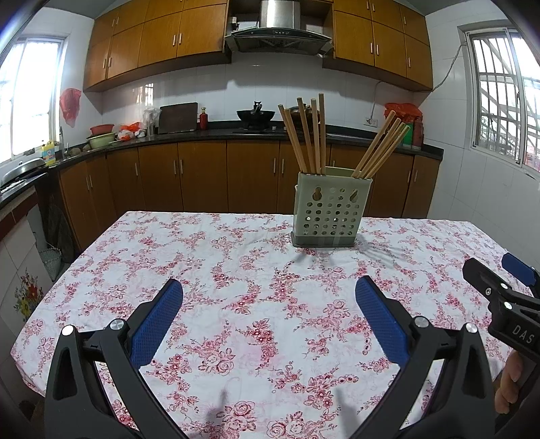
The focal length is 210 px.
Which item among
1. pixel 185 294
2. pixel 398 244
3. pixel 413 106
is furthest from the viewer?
pixel 413 106

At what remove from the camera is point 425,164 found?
1461 millimetres

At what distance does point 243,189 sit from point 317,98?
1.183 meters

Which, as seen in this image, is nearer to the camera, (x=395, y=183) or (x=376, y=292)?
(x=376, y=292)

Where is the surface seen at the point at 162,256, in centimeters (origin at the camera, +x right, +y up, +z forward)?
(-19.8, -6.8, 34.6)

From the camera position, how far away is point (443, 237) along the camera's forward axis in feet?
1.447

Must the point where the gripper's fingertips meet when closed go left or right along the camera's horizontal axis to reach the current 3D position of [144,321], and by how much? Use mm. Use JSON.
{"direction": "left", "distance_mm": 53}

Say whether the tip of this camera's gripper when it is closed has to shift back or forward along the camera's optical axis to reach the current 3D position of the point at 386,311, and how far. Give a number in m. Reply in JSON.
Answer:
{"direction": "back", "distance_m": 0.055}

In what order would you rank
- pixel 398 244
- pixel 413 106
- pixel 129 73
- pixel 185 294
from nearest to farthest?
pixel 185 294
pixel 398 244
pixel 129 73
pixel 413 106

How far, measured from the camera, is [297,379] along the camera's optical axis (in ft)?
0.555

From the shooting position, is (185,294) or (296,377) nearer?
(296,377)

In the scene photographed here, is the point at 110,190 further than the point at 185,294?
Yes

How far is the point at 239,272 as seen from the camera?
1.066 ft

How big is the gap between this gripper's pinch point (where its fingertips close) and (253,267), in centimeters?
21.4

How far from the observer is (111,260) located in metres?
0.308

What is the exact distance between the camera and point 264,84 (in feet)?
5.572

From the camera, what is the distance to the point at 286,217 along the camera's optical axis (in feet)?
1.680

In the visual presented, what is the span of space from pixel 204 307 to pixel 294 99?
200.7 centimetres

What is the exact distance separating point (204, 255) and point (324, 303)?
220 millimetres

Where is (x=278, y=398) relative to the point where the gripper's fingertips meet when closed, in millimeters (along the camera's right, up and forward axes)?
(9, -141, 17)

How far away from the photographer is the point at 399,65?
1.241 metres

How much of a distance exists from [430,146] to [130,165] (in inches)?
111.16

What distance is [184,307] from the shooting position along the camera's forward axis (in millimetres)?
250

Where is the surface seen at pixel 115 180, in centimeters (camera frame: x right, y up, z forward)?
(-138.1, 34.7, 147.5)

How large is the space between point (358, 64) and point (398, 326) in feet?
6.631

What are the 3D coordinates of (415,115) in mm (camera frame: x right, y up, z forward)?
(1518, 1078, 1559)

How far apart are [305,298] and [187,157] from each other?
57.32 inches
